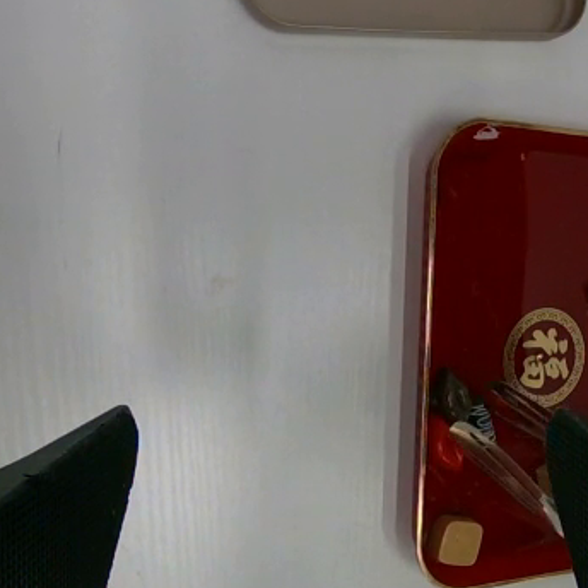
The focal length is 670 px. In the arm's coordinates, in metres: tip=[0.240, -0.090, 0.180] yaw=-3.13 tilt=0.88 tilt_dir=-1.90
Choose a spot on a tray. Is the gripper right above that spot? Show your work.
Tray: at (542, 255)
Going straight down, the gripper lands at: (205, 362)
Error right in the picture ≈ 0.182 m
Error up in the picture ≈ 0.053 m
Picture right, in the arm's axes = (cos(yaw), sin(yaw)) = (cos(-3.13), sin(-3.13)) = (-1.000, -0.012)
Picture up, in the arm's axes = (-sin(yaw), cos(yaw)) = (0.012, -1.000)
Move = error right · picture right + error up · picture up = 0.182 · (-1.000, -0.012) + 0.053 · (0.012, -1.000) = (-0.181, -0.055) m
Target = tip + move = (0.240, -0.090) + (-0.181, -0.055) = (0.059, -0.145) m
Length of the move = √((-0.181)² + (-0.055)²) = 0.189 m
Lined up (within 0.02 m)? 0.189 ≥ 0.02, so no
